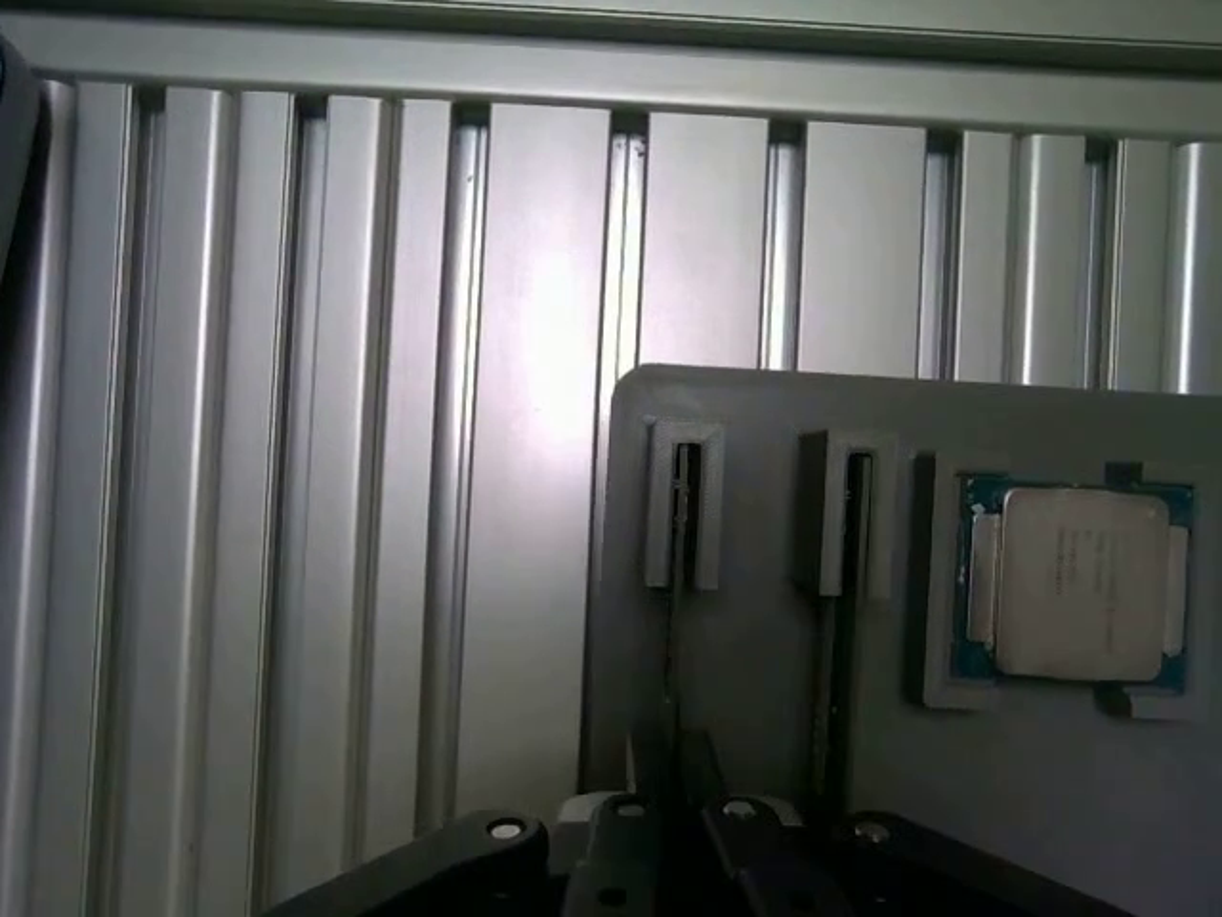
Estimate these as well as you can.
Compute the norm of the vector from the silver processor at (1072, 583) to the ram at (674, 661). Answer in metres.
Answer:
Around 0.090 metres, point to point.
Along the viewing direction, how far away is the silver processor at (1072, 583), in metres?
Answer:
I'd estimate 0.164 metres.
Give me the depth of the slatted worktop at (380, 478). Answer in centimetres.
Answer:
Close to 18.7 centimetres.
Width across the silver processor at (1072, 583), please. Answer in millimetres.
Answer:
Looks like 51 millimetres.
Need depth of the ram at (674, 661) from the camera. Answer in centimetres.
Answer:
Around 17.5 centimetres.
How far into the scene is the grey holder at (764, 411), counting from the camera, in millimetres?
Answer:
Around 179 millimetres.
